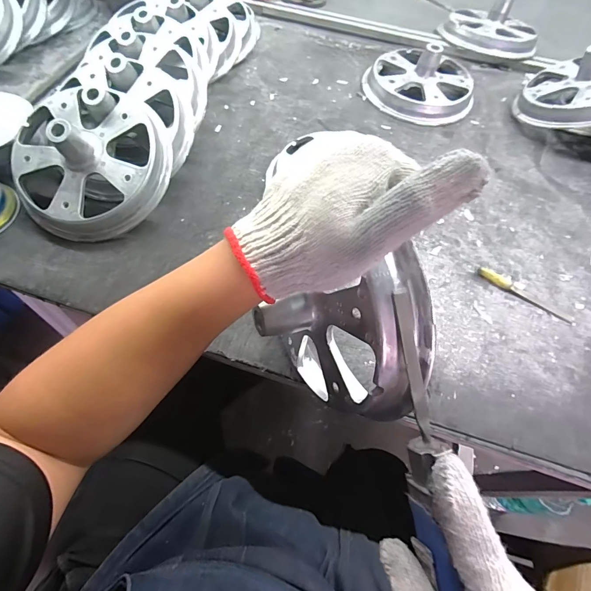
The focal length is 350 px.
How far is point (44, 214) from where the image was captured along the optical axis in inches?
15.80

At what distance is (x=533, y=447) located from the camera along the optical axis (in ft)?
1.283

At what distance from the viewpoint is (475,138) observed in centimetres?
64.7

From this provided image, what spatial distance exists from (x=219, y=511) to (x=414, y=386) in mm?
341

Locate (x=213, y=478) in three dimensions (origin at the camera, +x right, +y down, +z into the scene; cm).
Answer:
(-11.9, 25.9, 48.6)

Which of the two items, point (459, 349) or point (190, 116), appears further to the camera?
point (190, 116)

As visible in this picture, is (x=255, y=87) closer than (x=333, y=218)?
No

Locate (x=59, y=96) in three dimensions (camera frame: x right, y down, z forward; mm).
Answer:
(-311, -261, 424)

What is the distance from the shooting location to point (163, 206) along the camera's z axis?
484 mm

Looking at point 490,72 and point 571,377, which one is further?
point 490,72

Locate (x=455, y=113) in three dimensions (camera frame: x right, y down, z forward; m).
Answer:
(0.287, -0.332, 0.658)

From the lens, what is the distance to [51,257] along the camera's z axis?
417 millimetres

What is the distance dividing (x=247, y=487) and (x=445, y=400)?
0.961 feet

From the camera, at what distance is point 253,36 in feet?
2.279

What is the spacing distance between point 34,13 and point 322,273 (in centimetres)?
79.1

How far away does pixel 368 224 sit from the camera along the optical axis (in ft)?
0.613

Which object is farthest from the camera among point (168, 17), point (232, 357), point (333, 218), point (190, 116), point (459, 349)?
point (168, 17)

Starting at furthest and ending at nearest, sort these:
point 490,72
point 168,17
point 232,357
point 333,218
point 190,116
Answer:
point 490,72 > point 168,17 > point 190,116 > point 232,357 > point 333,218

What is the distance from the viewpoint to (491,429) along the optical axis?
1.299 ft

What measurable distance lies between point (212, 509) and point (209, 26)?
767mm

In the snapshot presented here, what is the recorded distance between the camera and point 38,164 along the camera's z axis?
419mm

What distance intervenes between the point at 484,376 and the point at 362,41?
0.731 metres

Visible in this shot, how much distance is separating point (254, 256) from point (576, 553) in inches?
21.87
